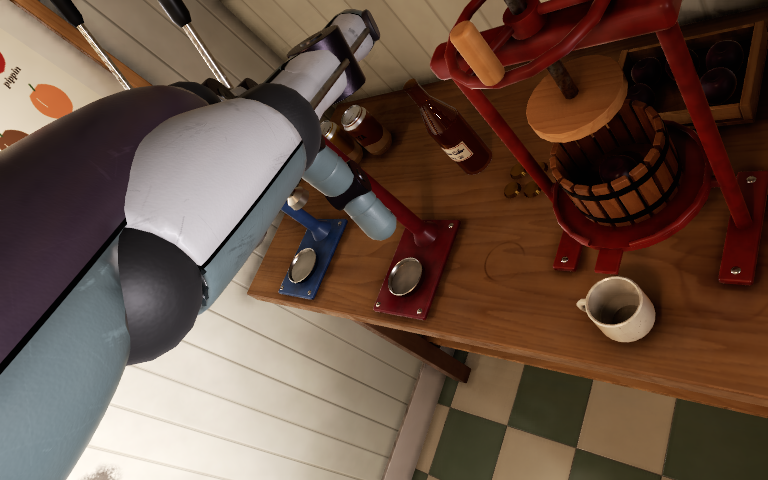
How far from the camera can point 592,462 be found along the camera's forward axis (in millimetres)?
1513

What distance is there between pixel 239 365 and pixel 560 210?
0.96 meters

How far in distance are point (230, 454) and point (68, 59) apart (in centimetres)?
98.6

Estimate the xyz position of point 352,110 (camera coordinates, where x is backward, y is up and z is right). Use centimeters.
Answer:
(-121.5, 29.3, -7.1)

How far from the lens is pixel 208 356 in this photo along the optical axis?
1.32 meters

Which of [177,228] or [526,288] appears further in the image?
[526,288]

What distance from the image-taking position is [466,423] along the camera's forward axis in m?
1.82

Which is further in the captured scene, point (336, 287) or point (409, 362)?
point (409, 362)

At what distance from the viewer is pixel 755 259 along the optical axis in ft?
2.11

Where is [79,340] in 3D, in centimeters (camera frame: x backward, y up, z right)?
(-6.5, -1.2, -3.7)

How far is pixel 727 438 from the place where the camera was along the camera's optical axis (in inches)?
52.91

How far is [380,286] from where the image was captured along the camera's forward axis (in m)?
1.05

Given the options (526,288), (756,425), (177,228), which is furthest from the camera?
(756,425)

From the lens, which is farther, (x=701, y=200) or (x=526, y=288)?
(x=526, y=288)

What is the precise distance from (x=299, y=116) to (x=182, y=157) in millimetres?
34

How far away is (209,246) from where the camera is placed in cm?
8.7

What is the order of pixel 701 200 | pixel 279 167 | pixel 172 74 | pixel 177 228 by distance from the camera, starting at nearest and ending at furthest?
pixel 177 228 < pixel 279 167 < pixel 701 200 < pixel 172 74

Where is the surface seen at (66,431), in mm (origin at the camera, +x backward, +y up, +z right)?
(-62, -22, -37)

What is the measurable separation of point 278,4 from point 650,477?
1.51 meters

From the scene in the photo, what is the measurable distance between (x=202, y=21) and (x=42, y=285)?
4.538 feet

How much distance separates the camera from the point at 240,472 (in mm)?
1393

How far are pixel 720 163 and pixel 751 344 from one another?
8.39 inches

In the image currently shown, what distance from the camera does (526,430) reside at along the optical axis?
167.6 cm
